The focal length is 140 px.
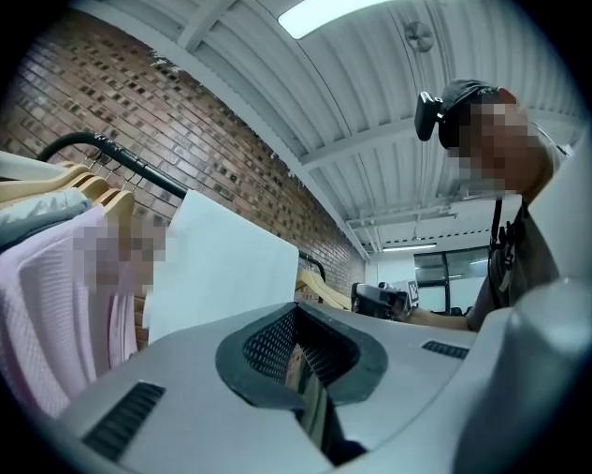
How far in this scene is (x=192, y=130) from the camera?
55.9 cm

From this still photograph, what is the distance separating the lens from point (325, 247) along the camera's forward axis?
69.05 inches

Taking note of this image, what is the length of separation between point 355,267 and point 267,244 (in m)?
2.980

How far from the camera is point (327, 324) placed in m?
0.075

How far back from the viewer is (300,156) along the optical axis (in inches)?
63.83

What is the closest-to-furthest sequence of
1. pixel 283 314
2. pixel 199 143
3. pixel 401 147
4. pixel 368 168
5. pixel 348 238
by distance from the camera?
pixel 283 314 → pixel 199 143 → pixel 401 147 → pixel 368 168 → pixel 348 238

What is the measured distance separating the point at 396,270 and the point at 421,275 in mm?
724

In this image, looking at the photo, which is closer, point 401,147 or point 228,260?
point 228,260

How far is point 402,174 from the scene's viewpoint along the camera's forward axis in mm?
1560

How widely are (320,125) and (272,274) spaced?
60.66 inches

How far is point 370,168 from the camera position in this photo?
1602 mm

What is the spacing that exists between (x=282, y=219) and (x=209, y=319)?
0.939 m

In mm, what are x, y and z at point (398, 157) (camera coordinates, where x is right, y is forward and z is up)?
(1247, 1356, 953)

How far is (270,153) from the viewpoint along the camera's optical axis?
42.63 inches

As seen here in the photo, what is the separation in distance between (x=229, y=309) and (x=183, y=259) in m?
0.154

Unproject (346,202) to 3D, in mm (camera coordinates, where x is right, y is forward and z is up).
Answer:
(885, 2362, 598)

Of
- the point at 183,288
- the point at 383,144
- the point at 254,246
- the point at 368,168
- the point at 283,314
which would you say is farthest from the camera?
the point at 368,168

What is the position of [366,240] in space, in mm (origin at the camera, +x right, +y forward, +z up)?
(1849, 3510, -89)

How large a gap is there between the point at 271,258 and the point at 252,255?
6.9cm

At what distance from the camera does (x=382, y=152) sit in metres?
1.353

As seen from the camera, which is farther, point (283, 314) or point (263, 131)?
point (263, 131)

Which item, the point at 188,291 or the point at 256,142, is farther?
the point at 256,142

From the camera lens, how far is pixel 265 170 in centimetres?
101.4
